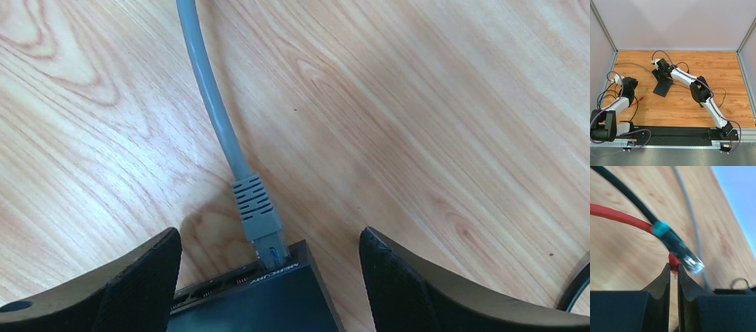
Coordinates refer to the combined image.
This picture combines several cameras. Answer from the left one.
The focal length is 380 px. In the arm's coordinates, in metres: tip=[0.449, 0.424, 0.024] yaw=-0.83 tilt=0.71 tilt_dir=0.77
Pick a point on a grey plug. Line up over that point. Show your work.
Grey plug: at (261, 223)
Going straight down, the gripper lands at: (270, 238)
Error right in the picture ≈ -0.003 m
Error up in the picture ≈ 0.009 m
Picture right, in the arm's axes = (cos(yaw), sin(yaw)) = (cos(-0.83), sin(-0.83)) = (0.675, -0.738)
Picture up, in the arm's axes = (-sin(yaw), cos(yaw)) = (0.738, 0.675)
Move = error right · picture right + error up · picture up = -0.003 · (0.675, -0.738) + 0.009 · (0.738, 0.675) = (0.005, 0.008) m
Goal = tip + move = (0.449, 0.424) + (0.005, 0.008) = (0.454, 0.432) m
Length of the move = √(0.005² + 0.008²) = 0.009 m
Already lined up (within 0.02 m)? 0.009 < 0.02, so yes
